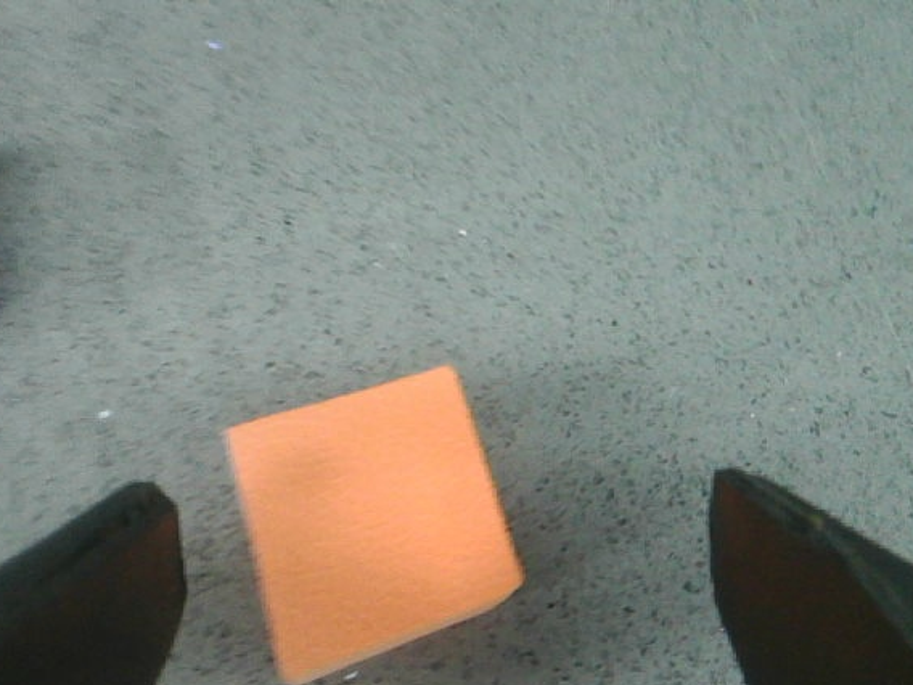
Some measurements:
How far back from the lens is the orange cube?
Options: 24.7 cm | 17.2 cm
17.2 cm
What does the orange cube measure across?
Options: 5.4 cm | 9.5 cm
5.4 cm
